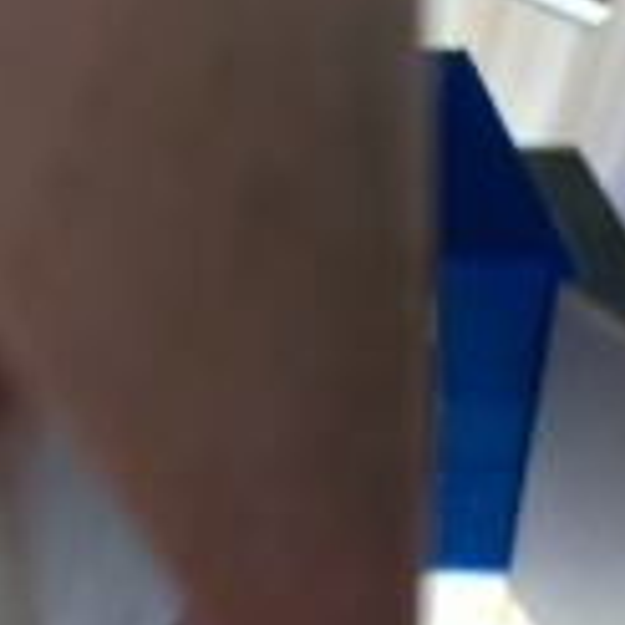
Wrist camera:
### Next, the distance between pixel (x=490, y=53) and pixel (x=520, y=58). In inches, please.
about 1.1 inches

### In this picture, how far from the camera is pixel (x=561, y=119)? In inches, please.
about 23.2 inches

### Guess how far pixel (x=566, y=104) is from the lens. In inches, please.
about 23.0 inches

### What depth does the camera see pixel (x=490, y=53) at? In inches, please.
about 22.4 inches

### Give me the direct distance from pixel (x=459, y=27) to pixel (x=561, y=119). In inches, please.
about 4.7 inches

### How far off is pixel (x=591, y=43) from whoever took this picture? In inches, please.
about 22.0 inches

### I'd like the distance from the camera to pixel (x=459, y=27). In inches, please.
about 22.1 inches

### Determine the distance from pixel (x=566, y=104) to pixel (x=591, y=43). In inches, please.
about 1.7 inches

